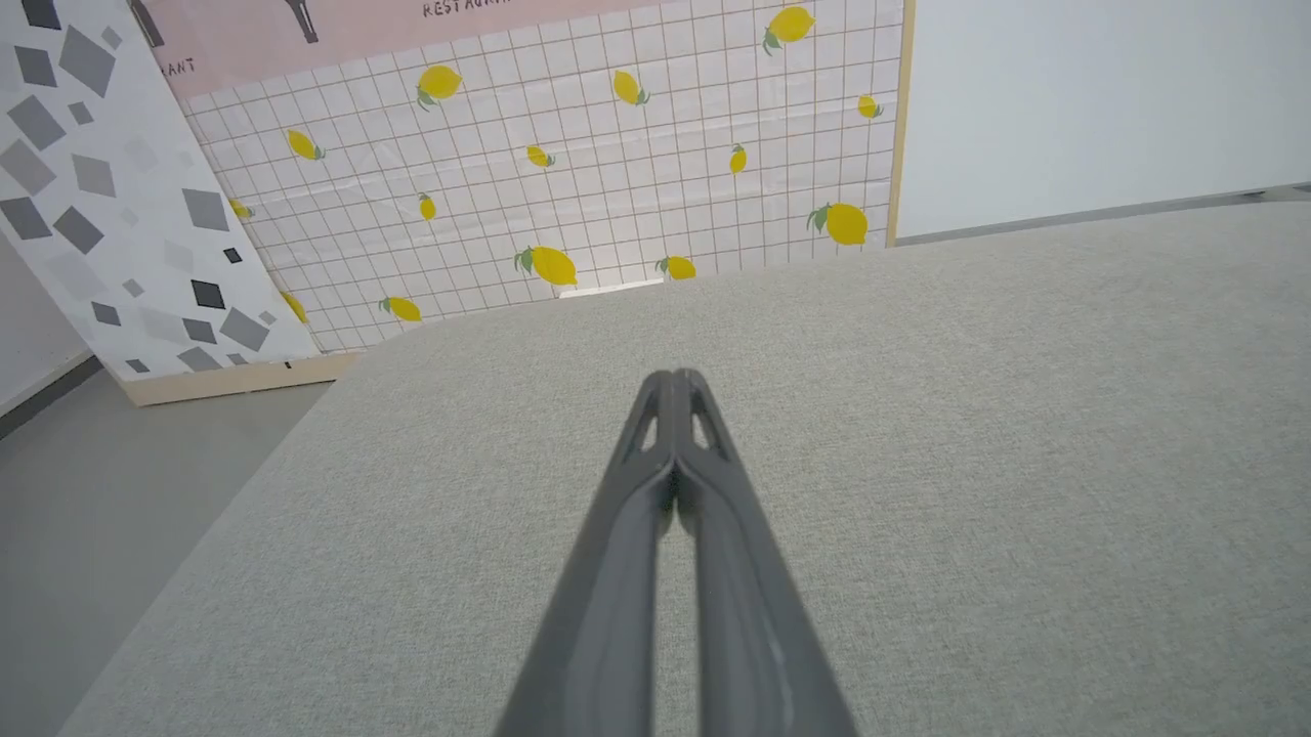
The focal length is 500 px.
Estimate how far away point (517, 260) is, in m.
1.017
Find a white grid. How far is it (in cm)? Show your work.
Pixel: (639, 201)
Endpoints: (247, 225), (895, 99)
Size in pixels = √((895 − 247)² + (225 − 99)²) = 660 px
Real size ≈ 124.2 cm
Distance from the camera = focal length × real size ÷ size in pixels = 500 × 124.2 ÷ 660 = 94.1 cm
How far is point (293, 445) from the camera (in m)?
0.393
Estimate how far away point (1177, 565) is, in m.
0.200
